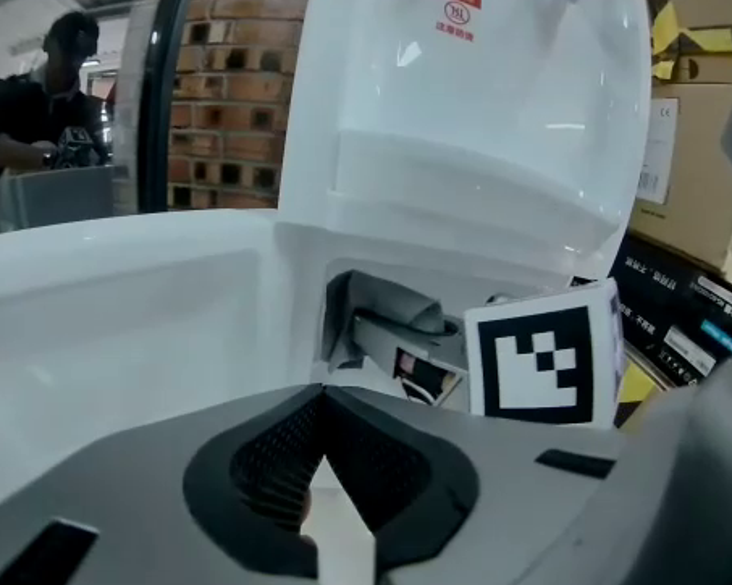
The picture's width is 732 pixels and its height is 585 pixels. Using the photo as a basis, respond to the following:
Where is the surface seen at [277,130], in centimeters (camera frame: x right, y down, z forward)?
(-14.9, -28.1, 34.5)

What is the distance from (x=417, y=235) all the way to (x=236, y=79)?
1.423ft

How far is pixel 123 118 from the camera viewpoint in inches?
10.49

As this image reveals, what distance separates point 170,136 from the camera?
0.313m

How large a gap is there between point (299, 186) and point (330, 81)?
2.39 inches

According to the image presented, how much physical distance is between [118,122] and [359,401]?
0.651 m

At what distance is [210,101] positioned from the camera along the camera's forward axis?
29.6 cm

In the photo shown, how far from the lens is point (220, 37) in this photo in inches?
9.32

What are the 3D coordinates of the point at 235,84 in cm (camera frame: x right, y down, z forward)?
(-21.8, -35.8, 29.0)

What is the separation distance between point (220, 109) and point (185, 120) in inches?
3.09

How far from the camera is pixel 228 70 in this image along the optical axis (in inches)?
10.76

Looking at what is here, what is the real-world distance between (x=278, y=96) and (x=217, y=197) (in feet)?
0.743

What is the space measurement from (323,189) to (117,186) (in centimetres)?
58.1

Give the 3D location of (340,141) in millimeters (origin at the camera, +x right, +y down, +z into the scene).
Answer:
(-12, -81, 114)

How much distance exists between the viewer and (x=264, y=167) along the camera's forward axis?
0.377 m

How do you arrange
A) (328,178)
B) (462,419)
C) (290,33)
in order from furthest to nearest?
(290,33)
(328,178)
(462,419)

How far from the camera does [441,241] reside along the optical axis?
0.155 meters

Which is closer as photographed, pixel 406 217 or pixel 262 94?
pixel 406 217

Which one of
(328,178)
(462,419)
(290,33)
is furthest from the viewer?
(290,33)

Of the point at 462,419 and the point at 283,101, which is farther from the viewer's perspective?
the point at 283,101

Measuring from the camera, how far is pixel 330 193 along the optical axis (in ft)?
0.426

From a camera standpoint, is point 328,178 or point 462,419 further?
point 328,178

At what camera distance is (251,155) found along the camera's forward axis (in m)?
0.362
